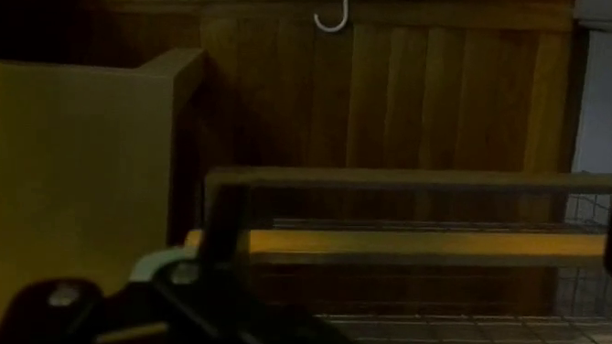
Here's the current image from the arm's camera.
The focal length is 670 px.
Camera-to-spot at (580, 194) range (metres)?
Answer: 0.786 m
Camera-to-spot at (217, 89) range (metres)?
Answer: 1.047 m
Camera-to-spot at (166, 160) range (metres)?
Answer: 0.713 m
